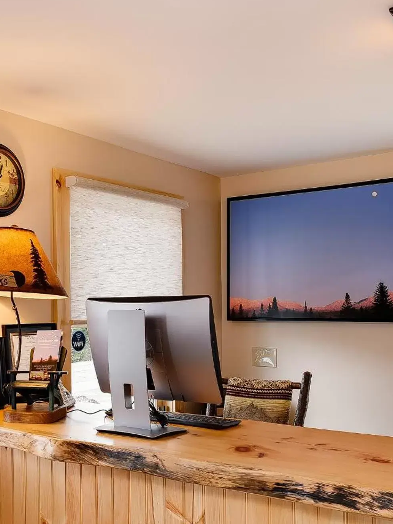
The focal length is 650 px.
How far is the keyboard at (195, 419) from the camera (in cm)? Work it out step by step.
Endpoints: (162, 414), (240, 422)
Physical size: about 29.4 cm
Size in pixels = sqrt((240 - 162)^2 + (422 - 414)^2) = 78 px
Distance from the camera = focal length * physical size / size in pixels = 650 * 29.4 / 78 = 245.0 cm
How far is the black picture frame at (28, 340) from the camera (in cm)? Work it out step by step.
Endpoints: (1, 328), (57, 328)
Physical size: about 25.2 cm
Size in pixels = 57 - 1 = 56 px
Distance from the camera = focal length * physical size / size in pixels = 650 * 25.2 / 56 = 292.5 cm
